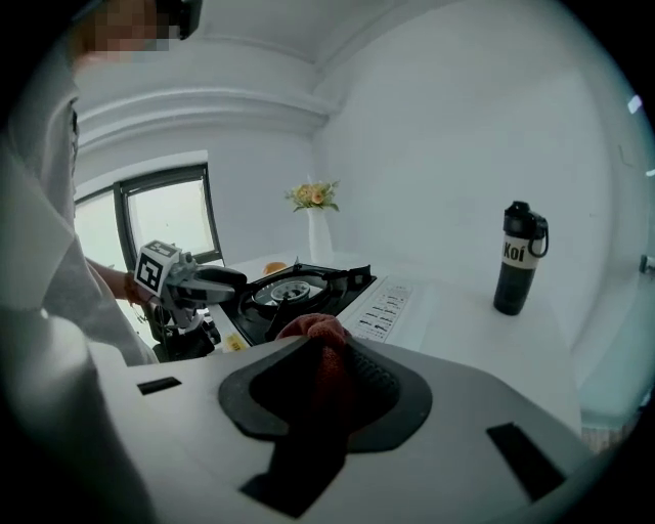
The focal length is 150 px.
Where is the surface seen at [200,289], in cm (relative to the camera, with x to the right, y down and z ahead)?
(-20.8, 4.8, 21.2)

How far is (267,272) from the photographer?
512 millimetres

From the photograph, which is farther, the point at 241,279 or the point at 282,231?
the point at 282,231

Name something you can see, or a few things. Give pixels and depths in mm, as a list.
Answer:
- dark red cloth (329, 370): 84 mm

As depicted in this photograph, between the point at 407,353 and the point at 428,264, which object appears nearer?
the point at 407,353

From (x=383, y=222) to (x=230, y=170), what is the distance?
1.357 meters

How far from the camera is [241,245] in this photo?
1277 mm

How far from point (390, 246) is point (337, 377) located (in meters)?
1.153

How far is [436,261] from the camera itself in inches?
33.83

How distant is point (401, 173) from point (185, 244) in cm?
195.0

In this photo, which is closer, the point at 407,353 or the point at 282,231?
the point at 407,353

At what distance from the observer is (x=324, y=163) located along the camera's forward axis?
1.415 metres

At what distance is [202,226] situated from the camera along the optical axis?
1.287 m

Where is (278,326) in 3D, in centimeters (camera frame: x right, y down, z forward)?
(-4.9, 7.0, 15.1)

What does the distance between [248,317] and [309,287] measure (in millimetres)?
115

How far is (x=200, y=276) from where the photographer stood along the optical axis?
0.826ft

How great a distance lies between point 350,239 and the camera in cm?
142.8

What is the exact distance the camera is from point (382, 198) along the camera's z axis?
1056mm
